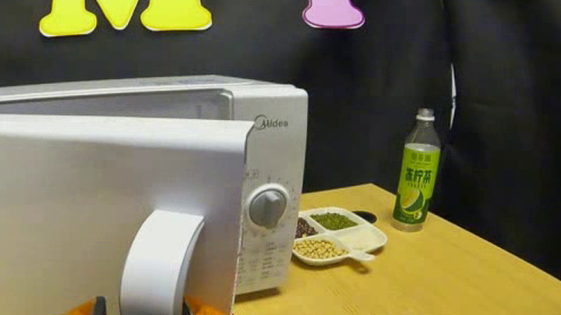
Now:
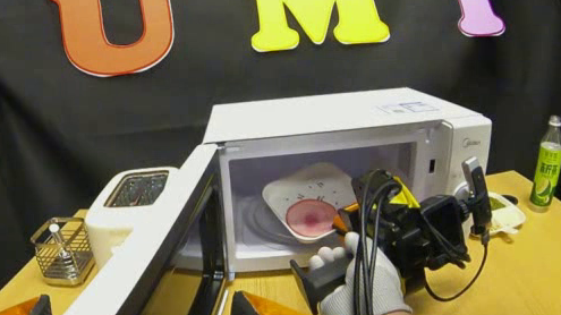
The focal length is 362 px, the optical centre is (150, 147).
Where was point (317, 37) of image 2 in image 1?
[120, 22]
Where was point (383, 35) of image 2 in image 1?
[203, 22]
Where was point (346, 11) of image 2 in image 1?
out of view
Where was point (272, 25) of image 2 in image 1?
[67, 7]
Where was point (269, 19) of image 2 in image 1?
[64, 0]
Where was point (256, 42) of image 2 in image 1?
[45, 25]
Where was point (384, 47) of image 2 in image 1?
[204, 35]
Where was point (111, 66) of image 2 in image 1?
out of view
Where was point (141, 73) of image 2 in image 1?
out of view
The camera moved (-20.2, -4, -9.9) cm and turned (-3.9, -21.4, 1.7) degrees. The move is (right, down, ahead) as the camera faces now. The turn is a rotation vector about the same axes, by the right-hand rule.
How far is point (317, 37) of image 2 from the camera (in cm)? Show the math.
Match in image 1: (120, 22)
Lens distortion: too large to triangulate
Estimated depth ≈ 71.6 cm
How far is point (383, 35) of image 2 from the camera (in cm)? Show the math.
Match in image 1: (203, 22)
Lens distortion: too large to triangulate
Estimated depth ≈ 67.8 cm
